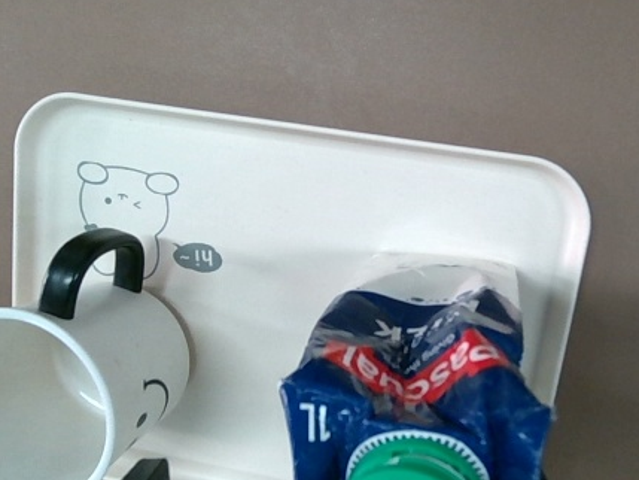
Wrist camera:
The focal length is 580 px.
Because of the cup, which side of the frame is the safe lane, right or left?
right
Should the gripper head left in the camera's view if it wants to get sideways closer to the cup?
yes
